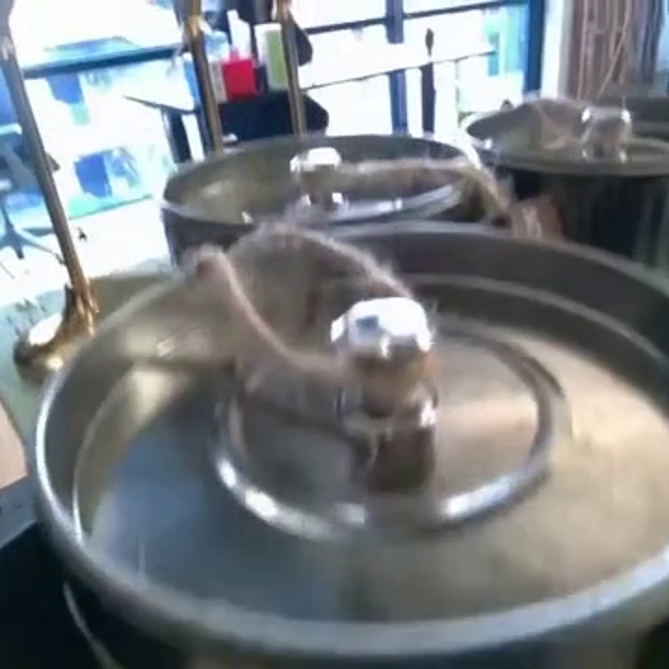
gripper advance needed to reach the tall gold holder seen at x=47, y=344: 141 mm
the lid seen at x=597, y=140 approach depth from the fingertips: 60 mm
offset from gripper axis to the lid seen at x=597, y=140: right: 51 mm and up: 49 mm
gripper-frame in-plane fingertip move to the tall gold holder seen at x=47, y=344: left: 138 mm and down: 38 mm
